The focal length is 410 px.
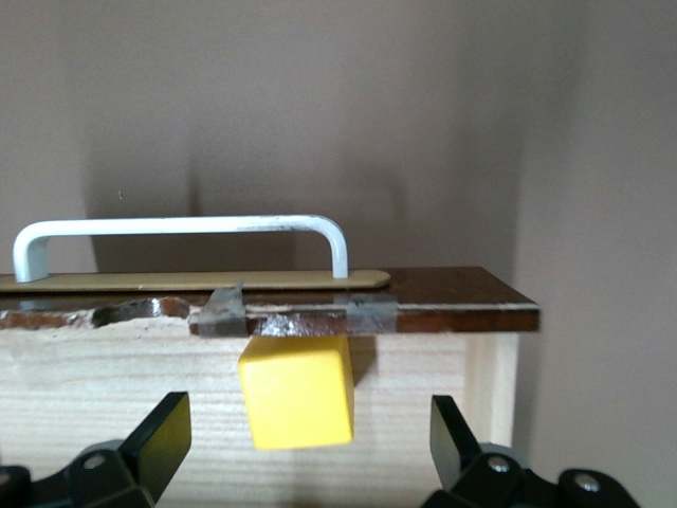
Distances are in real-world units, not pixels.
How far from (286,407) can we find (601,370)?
307mm

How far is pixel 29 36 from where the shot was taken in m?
0.31

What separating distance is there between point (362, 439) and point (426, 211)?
17.8 centimetres

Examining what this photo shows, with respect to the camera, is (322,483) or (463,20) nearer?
(322,483)

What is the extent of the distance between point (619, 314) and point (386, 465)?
0.788 ft

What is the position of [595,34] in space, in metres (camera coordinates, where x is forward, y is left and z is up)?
(0.291, -0.182, 0.159)

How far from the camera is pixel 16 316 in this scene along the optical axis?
175 millimetres

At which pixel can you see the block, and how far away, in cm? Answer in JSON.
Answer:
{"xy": [296, 392], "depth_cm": 19.0}

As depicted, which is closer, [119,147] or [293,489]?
[293,489]

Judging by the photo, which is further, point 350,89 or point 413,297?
point 350,89

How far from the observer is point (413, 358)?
0.24 meters

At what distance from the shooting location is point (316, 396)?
0.625 ft

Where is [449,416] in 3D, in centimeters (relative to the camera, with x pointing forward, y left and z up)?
(12.9, -3.4, -5.1)

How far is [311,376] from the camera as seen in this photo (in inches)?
7.41

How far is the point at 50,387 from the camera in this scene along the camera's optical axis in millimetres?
253

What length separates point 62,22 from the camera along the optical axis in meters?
0.31

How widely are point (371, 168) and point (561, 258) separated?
0.17 meters

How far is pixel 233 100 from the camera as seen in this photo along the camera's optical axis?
31.7 cm
